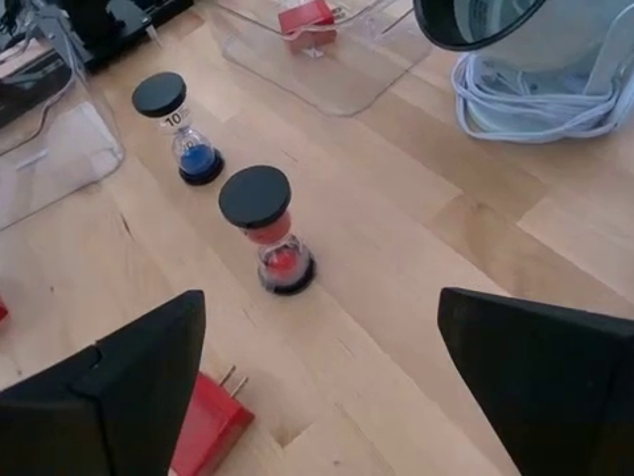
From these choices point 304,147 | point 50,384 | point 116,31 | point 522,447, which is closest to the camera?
point 50,384

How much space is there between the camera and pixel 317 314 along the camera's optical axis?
327 millimetres

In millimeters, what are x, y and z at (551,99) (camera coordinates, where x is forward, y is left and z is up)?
(334, -176, 104)

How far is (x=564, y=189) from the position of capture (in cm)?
34.7

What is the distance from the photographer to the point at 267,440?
28.5 cm

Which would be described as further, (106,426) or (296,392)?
(296,392)

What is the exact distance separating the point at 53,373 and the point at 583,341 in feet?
0.268

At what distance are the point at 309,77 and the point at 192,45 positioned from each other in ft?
0.617

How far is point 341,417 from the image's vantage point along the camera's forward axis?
0.286 m

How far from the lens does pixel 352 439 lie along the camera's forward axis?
277mm

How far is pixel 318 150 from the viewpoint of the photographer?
0.414 m

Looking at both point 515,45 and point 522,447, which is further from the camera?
point 515,45

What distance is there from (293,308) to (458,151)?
0.199 m

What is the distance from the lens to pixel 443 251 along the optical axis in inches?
13.25

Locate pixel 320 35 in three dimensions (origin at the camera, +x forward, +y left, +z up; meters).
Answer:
(0.507, -0.003, 0.240)

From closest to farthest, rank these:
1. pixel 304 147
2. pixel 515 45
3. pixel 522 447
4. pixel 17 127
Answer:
pixel 522 447 → pixel 515 45 → pixel 304 147 → pixel 17 127

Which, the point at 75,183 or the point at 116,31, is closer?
the point at 75,183

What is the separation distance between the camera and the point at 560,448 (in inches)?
2.78

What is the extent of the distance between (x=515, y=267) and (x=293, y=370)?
17.7cm

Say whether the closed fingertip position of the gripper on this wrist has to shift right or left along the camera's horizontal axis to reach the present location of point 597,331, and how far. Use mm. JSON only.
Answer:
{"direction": "right", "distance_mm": 41}

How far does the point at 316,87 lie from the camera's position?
1.514 feet

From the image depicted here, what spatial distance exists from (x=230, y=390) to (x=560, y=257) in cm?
25.6

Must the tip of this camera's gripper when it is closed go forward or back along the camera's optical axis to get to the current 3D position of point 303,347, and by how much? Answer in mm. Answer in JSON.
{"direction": "forward", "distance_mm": 206}

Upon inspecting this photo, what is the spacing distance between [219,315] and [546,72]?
0.307 metres

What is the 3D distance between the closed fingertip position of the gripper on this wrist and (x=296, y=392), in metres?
0.210

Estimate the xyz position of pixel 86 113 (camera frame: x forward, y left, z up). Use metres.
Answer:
(0.507, 0.283, 0.153)

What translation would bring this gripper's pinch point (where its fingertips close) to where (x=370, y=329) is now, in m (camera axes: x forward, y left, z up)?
(0.204, -0.035, -0.048)
